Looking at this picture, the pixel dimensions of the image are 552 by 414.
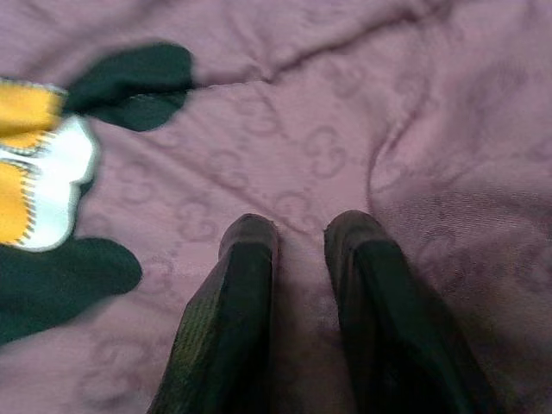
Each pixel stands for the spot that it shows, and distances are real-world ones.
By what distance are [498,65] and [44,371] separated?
162 mm

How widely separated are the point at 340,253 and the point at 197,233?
4.9 centimetres

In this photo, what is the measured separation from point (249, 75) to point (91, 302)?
0.09 metres

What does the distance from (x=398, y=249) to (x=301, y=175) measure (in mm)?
49

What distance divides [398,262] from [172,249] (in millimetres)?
69

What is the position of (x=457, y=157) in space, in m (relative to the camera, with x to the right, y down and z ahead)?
(0.052, -0.014, 0.101)

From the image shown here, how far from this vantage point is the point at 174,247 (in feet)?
0.36

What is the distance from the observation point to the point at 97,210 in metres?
0.11

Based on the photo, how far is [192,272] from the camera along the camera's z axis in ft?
0.35

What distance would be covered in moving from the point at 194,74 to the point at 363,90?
0.191ft

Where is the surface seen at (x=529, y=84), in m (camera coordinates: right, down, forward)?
(0.075, -0.035, 0.104)

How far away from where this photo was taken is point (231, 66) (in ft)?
0.40

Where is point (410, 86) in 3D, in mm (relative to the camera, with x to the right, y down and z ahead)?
(44, -38, 114)

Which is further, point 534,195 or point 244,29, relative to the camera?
point 244,29

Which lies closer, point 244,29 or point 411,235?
point 411,235

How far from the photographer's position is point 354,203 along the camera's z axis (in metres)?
0.11

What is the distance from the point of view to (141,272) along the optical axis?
10.8cm

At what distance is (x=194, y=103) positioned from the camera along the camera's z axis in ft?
0.40

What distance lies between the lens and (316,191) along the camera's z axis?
4.40 inches

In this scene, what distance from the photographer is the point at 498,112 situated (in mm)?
105

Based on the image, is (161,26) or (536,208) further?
(161,26)
